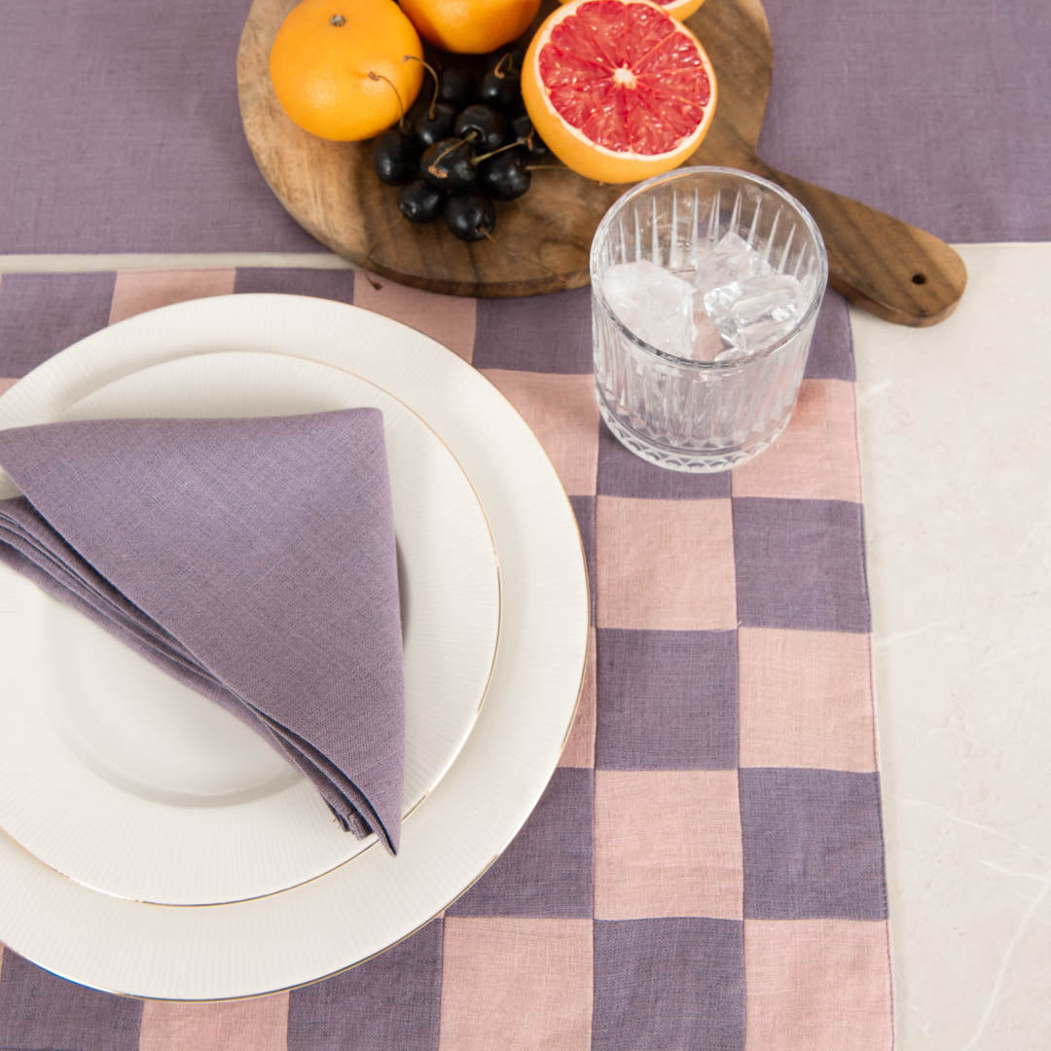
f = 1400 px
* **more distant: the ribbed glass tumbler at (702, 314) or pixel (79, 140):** Pixel (79, 140).
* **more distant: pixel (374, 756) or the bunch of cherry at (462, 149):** The bunch of cherry at (462, 149).
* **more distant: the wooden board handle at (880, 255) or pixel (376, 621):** The wooden board handle at (880, 255).
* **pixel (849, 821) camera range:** 51.0 centimeters.
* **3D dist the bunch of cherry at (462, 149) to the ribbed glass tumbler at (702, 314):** 11.3 centimeters.
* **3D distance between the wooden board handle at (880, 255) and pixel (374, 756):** 28.9 centimeters.
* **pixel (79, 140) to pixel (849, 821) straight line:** 42.8 centimeters.
